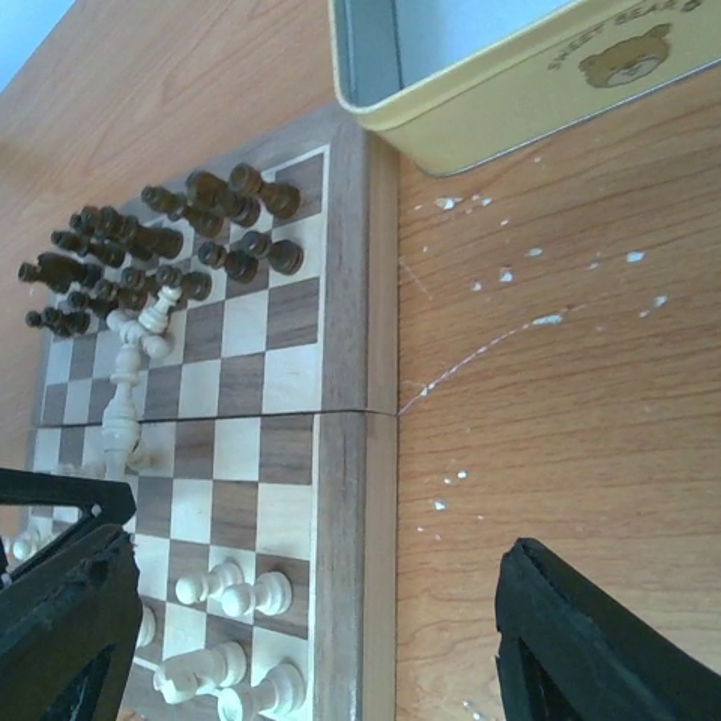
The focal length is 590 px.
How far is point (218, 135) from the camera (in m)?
0.365
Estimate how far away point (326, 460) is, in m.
0.234
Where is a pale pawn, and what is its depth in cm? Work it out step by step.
Pixel: (197, 586)
Edge pixels: (176, 595), (241, 572)
Apparent span = √((241 - 176)² + (595 - 572)²) = 69 px
Actual span ≈ 2.9 cm
Depth = focal length · actual span / apparent span = 590 · 2.9 / 69 = 24.8 cm
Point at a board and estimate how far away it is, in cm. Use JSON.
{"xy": [266, 406], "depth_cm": 26.0}
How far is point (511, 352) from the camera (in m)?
0.218
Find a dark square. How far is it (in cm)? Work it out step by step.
Pixel: (287, 434)
Edge pixels: (286, 416), (286, 482)
Apparent span = 482 - 416 = 66 px
Actual span ≈ 2.8 cm
Depth = focal length · actual span / apparent span = 590 · 2.8 / 66 = 25.0 cm
